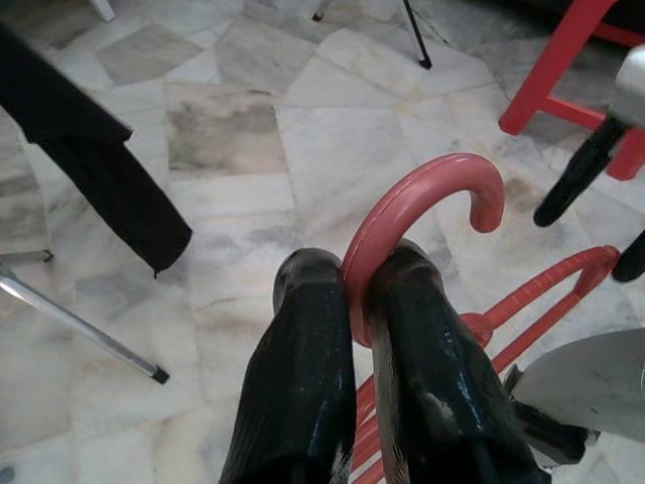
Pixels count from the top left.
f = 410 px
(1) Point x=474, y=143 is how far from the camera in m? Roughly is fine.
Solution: 1.05 m
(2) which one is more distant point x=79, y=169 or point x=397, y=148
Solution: point x=397, y=148
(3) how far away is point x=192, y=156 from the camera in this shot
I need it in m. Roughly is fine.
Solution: 1.07 m
